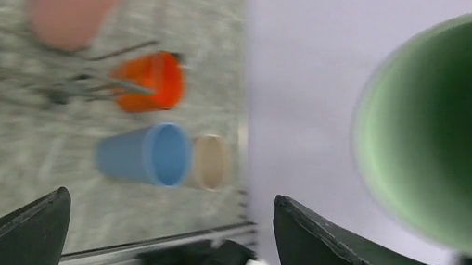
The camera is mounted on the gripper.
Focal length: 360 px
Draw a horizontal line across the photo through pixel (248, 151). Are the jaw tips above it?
No.
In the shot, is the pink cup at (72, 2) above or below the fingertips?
The pink cup at (72, 2) appears above the fingertips in the shot.
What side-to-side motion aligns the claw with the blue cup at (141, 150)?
5.3 cm left.
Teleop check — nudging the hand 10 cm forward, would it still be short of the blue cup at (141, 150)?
yes
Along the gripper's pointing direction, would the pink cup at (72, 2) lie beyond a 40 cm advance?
no
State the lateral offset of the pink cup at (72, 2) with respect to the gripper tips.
Something like 11.0 cm left.
